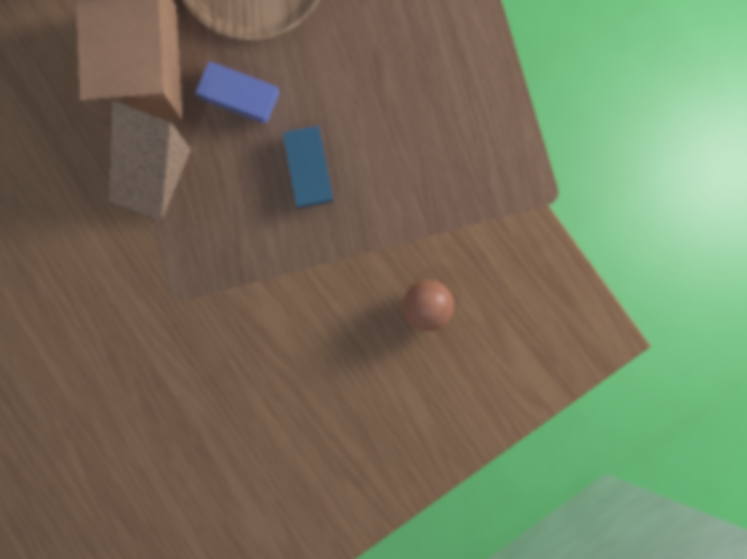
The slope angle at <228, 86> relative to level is 0 deg.
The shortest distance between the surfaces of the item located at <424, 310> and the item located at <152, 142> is 22 cm.
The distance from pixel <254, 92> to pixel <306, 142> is 6 cm.
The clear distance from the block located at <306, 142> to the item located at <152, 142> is 8 cm.
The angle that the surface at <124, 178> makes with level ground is 56 deg.
